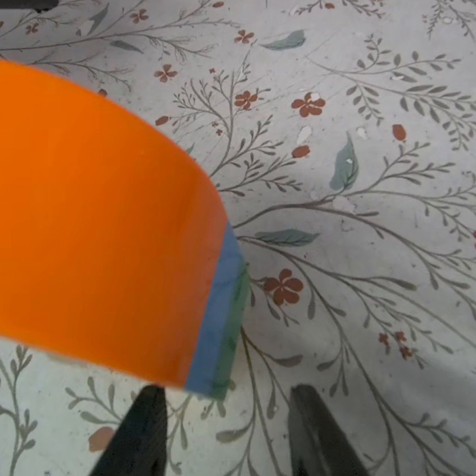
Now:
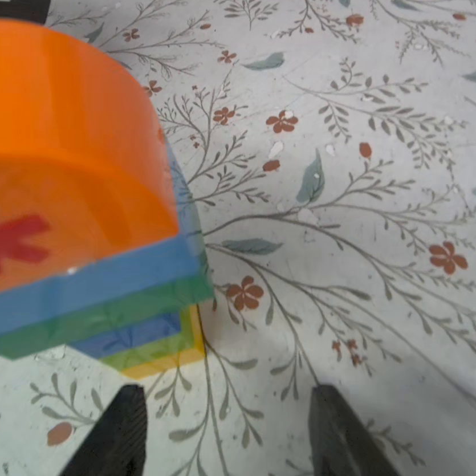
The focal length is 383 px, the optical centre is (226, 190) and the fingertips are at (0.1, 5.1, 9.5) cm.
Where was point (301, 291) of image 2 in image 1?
[343, 283]
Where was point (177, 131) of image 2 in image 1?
[197, 118]
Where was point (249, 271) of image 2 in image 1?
[286, 264]
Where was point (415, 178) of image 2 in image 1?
[453, 160]
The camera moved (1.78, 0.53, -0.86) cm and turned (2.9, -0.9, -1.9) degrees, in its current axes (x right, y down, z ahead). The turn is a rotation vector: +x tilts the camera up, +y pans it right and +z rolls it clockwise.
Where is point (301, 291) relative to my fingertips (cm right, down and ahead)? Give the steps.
Match in image 1: (343, 283)
Lens distortion: small
With the camera's turn undone = (343, 283) rotated by (-2.9, 0.9, 1.9) degrees = (348, 308)
Parallax in x = 348 - 301 = 47 px
Pixels from centre = 348 - 226 = 122 px
Depth = (focal length * move right - pixels from centre * move ahead) / parallax = (383 * 1.78 - 122 * (-0.86)) / 47 = (681.74 - (-104.92)) / 47 = 786.66 / 47 = 16.7 cm
Right of the camera ~ 3.3 cm
Down from the camera ~ 4.1 cm
Offset = (right, down, depth) - fingertips = (3.3, 4.1, 16.7) - (0.1, 5.1, 9.5) = (3.2, -1.0, 7.2) cm
Between the fingers? no
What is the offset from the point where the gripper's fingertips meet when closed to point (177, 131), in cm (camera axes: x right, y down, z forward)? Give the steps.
Match in image 1: (197, 118)
Lens distortion: small
With the camera's turn undone = (197, 118) rotated by (-2.9, 0.9, 1.9) degrees = (205, 137)
Parallax in x = 205 - 177 = 28 px
Pixels from centre = 205 - 226 = -21 px
Depth = (focal length * move right - pixels from centre * move ahead) / parallax = (383 * 1.78 - (-21) * (-0.86)) / 28 = (681.74 - 18.06) / 28 = 663.68 / 28 = 23.7 cm
Right of the camera ~ -3.1 cm
Down from the camera ~ -3.4 cm
Offset = (right, down, depth) - fingertips = (-3.1, -3.4, 23.7) - (0.1, 5.1, 9.5) = (-3.2, -8.5, 14.2) cm
Between the fingers? no
